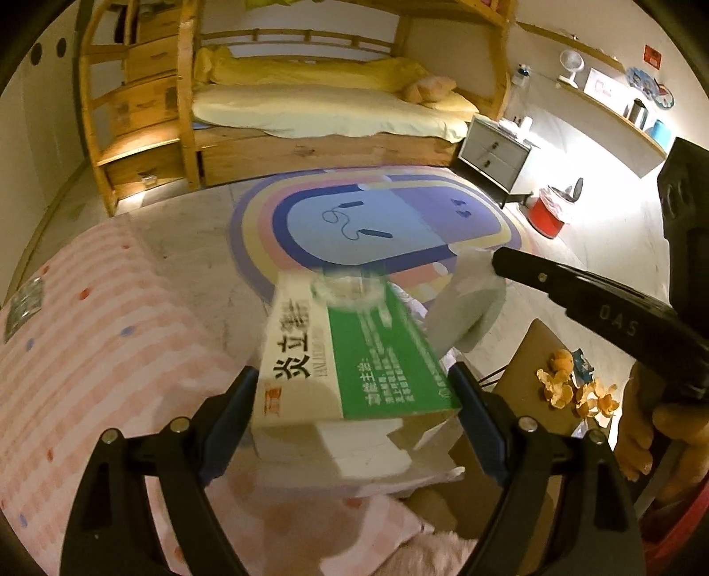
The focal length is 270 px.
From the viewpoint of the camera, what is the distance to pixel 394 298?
150mm

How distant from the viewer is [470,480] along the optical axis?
0.811 feet

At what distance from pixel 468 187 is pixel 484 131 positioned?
0.382 meters

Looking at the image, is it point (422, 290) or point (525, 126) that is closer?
point (422, 290)

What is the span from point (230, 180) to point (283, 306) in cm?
118.8

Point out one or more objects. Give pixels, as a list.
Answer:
- foil blister pack [25,306]
- desk [89,337]

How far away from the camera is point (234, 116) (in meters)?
0.816

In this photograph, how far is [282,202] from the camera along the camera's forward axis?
40.19 inches

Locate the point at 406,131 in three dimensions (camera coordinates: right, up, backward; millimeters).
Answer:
(279, 889, -1229)

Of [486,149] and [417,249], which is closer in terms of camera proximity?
[417,249]

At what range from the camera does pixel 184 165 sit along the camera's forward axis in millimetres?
893

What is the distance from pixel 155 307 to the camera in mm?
200

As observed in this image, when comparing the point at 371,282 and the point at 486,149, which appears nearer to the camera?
the point at 371,282

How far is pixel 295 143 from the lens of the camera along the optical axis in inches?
41.64

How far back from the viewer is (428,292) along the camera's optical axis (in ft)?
2.760

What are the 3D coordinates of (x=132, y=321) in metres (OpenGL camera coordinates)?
(-0.186, -0.018, -0.175)

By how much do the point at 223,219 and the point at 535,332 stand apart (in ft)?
3.350

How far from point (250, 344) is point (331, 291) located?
548 mm
